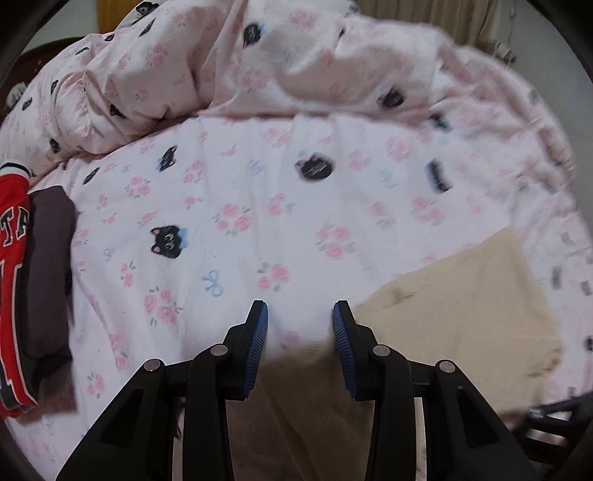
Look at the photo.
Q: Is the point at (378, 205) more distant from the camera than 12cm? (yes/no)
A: yes
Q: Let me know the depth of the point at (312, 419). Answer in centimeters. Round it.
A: 10
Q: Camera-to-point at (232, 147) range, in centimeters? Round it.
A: 20
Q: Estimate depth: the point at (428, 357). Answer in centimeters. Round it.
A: 11
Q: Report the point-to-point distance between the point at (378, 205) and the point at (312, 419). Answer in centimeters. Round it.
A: 16
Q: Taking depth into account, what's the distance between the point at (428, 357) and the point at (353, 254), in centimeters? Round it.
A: 9
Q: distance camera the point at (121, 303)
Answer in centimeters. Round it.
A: 12
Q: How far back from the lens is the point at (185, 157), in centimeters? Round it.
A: 20
